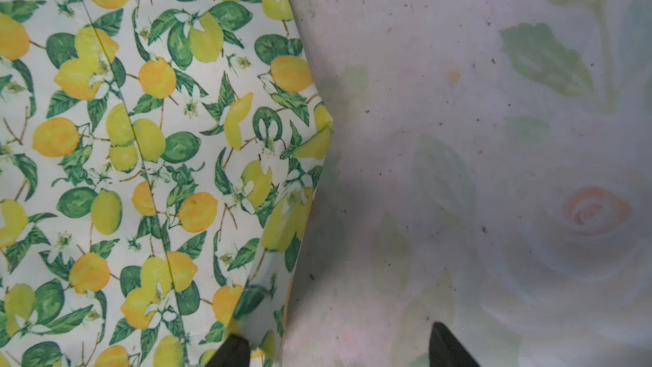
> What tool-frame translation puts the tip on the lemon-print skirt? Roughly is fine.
0.12m to the left / 0.04m up / 0.10m forward
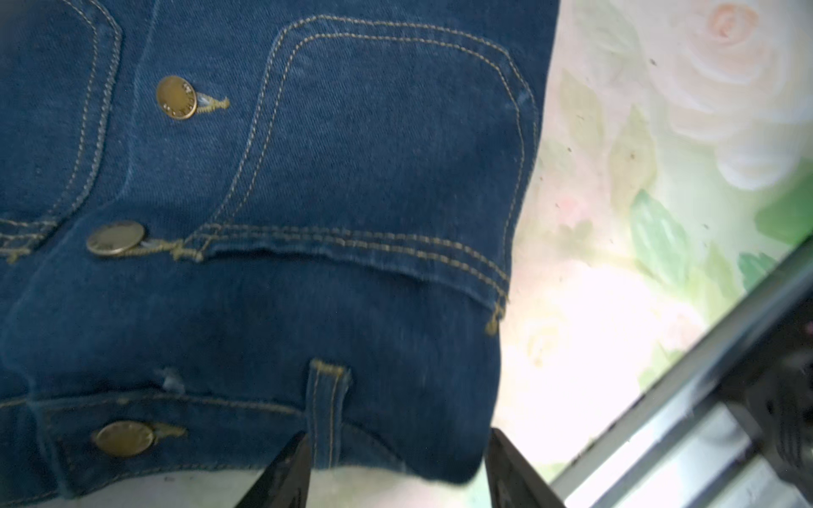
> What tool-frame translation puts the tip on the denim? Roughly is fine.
0.04m to the left / 0.03m up / 0.03m forward
